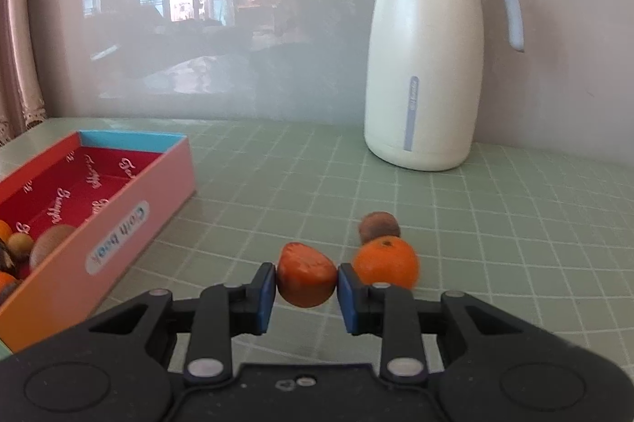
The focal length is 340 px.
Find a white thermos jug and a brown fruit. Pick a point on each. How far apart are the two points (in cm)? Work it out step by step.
White thermos jug: at (426, 37), depth ≈ 28.1 cm
Brown fruit: at (378, 223), depth ≈ 22.9 cm
Offset in the image plane ≈ 17.9 cm
Depth offset = 28.1 - 22.9 = 5.2 cm
Total distance = sqrt(offset in the image plane^2 + depth offset^2) = sqrt(17.9^2 + 5.2^2) = 18.6 cm
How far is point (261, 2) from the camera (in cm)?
42.2
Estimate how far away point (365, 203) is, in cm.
30.0
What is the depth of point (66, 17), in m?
0.503
